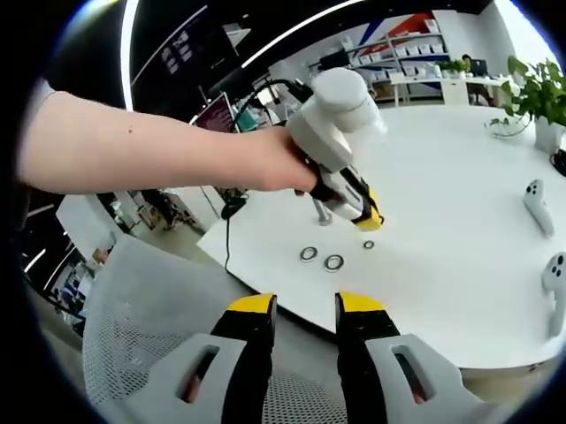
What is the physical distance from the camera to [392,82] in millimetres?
1957

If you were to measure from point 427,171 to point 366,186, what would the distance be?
0.275 meters

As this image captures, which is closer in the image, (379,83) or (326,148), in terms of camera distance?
(326,148)

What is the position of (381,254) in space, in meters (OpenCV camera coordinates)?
(0.141, 0.072, 0.284)

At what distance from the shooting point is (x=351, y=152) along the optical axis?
0.468 ft

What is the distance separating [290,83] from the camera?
5.38 inches

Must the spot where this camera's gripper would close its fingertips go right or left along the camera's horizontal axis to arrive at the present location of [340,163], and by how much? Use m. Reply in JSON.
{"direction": "right", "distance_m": 0.026}

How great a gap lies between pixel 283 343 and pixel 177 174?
0.264 m

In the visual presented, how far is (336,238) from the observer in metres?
0.359

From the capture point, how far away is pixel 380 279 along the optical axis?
0.822 feet

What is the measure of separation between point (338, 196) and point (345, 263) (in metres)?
0.166

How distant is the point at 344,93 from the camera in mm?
106

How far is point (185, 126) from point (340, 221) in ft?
1.107

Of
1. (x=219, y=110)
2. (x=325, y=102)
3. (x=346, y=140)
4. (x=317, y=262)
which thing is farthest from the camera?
(x=219, y=110)

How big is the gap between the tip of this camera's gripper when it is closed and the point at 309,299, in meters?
0.176

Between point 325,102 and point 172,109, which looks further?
point 172,109

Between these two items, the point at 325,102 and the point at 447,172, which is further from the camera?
the point at 447,172

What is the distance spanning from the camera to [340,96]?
107mm

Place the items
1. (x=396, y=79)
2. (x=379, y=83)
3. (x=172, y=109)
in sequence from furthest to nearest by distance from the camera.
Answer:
1. (x=379, y=83)
2. (x=172, y=109)
3. (x=396, y=79)

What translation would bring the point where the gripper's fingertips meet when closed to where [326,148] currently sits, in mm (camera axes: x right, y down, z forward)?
(13, -106, 16)

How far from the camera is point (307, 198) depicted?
0.521 m

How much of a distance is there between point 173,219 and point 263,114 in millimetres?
2860

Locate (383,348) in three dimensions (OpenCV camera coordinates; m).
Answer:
(0.033, 0.052, 0.051)

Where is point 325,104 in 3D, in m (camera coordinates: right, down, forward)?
(0.020, -0.075, 0.115)

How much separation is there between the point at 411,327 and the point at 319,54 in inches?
224.05

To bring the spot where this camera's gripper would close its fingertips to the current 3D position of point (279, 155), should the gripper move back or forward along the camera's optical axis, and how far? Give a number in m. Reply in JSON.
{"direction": "forward", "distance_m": 0.029}

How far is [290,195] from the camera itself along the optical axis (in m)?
0.574
